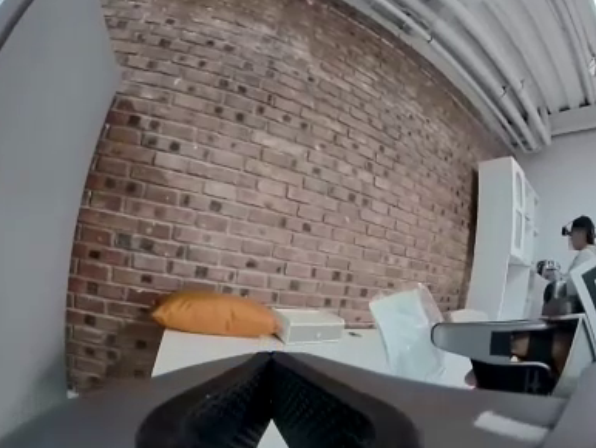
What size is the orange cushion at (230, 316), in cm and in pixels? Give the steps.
Actual size ≈ 35.4 cm
Edges: (157, 307), (277, 322)
Apparent size = √((277 - 157)² + (322 - 307)²) = 121 px
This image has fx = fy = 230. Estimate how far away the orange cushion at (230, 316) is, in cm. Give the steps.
Depth = focal length × actual size / apparent size = 230 × 35.4 / 121 = 67.3 cm
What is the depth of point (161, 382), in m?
0.073
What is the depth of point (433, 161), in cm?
125.3
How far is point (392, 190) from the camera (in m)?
1.114
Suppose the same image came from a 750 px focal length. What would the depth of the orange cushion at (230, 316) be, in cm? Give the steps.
Depth = focal length × actual size / apparent size = 750 × 35.4 / 121 = 219.4 cm
